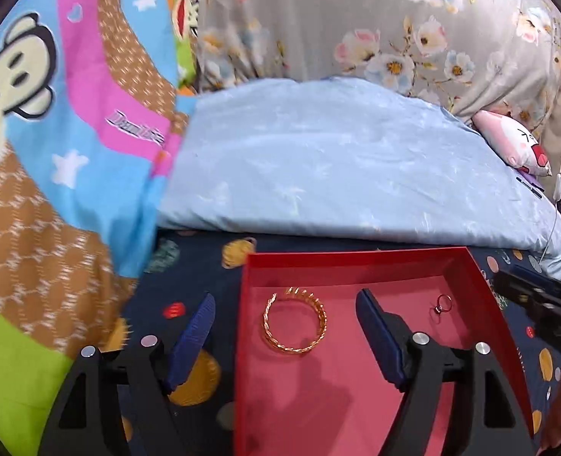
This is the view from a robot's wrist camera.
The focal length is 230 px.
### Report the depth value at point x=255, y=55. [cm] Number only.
74.5

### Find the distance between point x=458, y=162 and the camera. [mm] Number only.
441

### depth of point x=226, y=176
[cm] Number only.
29.9

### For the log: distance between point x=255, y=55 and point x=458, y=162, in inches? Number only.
32.0

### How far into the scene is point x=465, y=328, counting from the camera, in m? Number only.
0.178

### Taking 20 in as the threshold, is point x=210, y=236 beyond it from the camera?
Nope.

